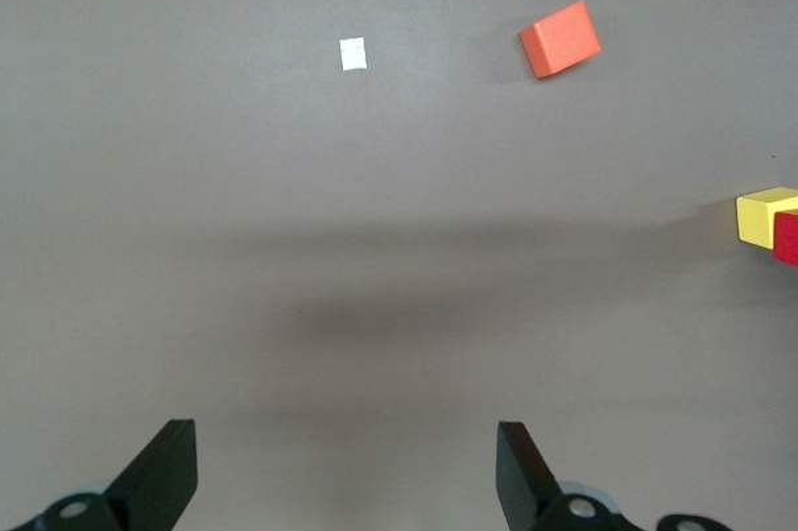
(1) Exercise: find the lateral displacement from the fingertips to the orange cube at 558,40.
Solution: That's 7.0 in right.
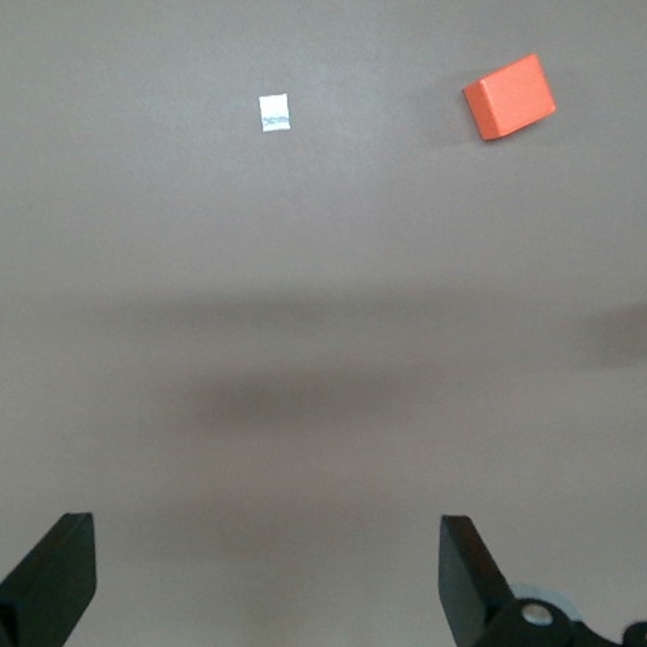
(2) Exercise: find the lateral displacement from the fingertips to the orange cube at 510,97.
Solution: That's 7.1 in right.
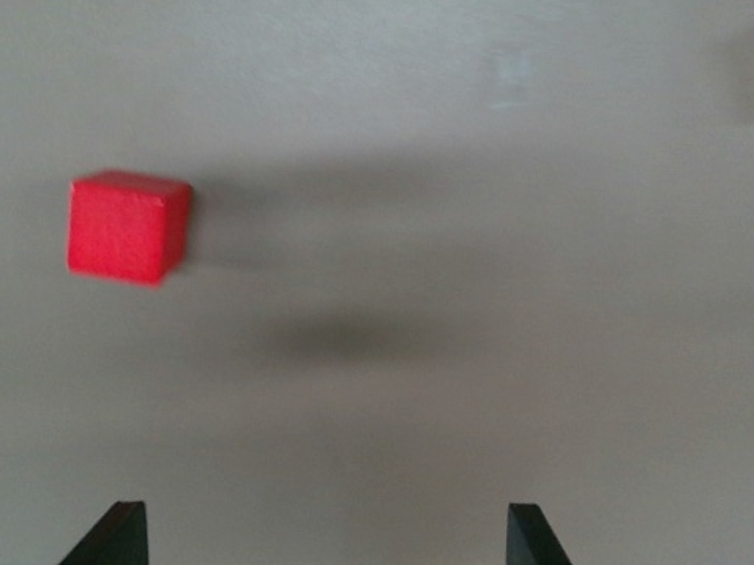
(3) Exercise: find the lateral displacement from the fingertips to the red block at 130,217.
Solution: That's 4.5 in left.
